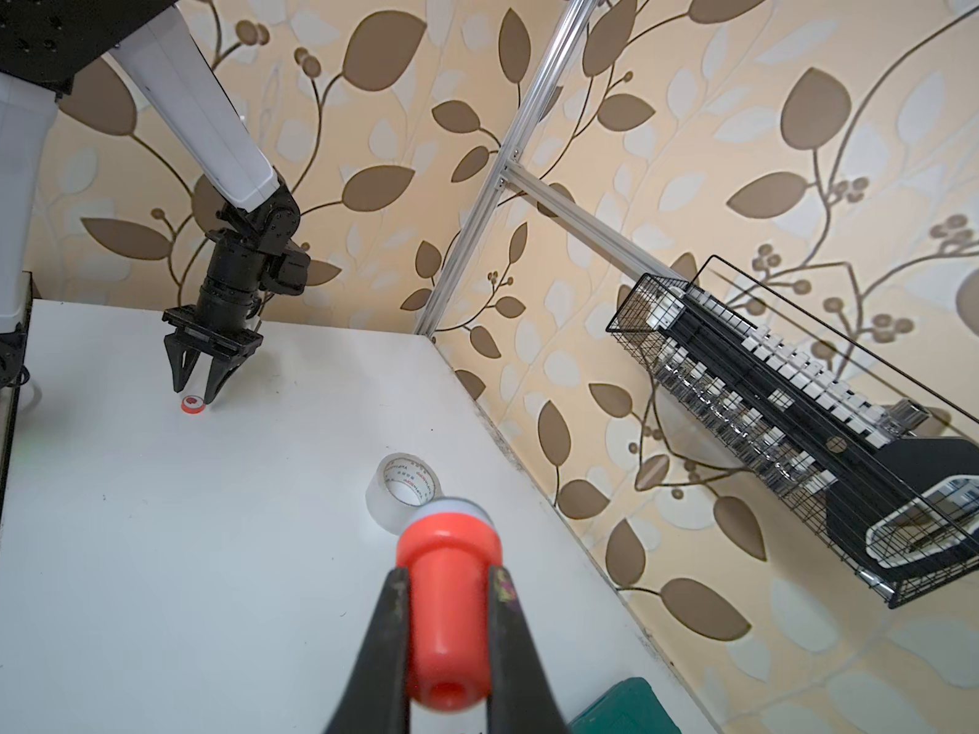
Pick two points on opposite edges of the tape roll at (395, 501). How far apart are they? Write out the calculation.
Actual span ≈ 10.4 cm
Edge pixels: (371, 515), (426, 465)
Span in the image = √((426 - 371)² + (515 - 465)²) = 74 px
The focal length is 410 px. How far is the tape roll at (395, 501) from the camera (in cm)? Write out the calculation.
Depth = focal length × actual span / span in the image = 410 × 10.4 / 74 = 57.6 cm
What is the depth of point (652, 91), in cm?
67.8
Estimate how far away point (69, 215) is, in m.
0.599
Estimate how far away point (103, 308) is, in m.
0.634
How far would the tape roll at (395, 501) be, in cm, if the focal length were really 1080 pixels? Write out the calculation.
Depth = focal length × actual span / span in the image = 1080 × 10.4 / 74 = 151.8 cm
